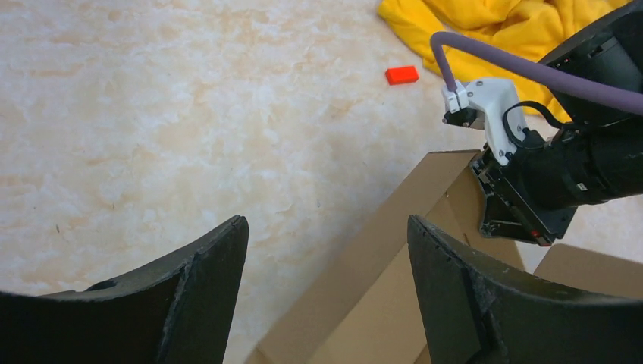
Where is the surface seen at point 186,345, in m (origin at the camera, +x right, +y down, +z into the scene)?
(-0.037, 0.042, 0.084)

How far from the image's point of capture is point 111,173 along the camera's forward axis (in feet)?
1.245

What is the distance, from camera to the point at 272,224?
404mm

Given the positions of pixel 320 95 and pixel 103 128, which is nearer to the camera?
pixel 103 128

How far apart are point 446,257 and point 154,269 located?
82 millimetres

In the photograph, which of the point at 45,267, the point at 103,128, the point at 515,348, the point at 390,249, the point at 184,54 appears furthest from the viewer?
the point at 184,54

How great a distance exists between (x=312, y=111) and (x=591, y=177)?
0.334 meters

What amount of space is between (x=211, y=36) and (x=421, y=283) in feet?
1.566

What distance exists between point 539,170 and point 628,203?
0.461m

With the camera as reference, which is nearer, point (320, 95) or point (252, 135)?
point (252, 135)

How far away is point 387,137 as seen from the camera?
48.9cm

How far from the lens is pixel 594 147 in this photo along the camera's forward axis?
229 millimetres

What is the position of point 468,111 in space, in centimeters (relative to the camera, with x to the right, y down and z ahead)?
(12.1, -6.0, 27.8)

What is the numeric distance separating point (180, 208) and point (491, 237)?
35.9 centimetres

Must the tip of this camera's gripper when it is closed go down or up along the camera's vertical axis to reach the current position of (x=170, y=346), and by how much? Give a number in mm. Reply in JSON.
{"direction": "down", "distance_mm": 20}

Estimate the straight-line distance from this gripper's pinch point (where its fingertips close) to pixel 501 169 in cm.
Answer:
19.7

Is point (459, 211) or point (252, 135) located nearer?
point (459, 211)

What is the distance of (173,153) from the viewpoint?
1.328ft

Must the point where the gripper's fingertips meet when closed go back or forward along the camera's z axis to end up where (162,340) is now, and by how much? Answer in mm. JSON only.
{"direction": "back", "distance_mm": 76}

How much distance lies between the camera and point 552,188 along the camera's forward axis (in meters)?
0.259

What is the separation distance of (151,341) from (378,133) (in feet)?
1.466

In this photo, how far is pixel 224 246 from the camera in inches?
4.45

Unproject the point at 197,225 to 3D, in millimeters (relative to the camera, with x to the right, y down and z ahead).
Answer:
(-152, 51, 383)

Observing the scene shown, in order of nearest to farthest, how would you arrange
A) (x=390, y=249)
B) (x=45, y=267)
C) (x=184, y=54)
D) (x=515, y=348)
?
(x=515, y=348) < (x=390, y=249) < (x=45, y=267) < (x=184, y=54)

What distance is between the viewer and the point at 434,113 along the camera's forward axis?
1.727 ft

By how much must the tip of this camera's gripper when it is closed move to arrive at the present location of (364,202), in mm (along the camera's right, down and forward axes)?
(51, 8, 295)

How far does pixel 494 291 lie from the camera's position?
71mm
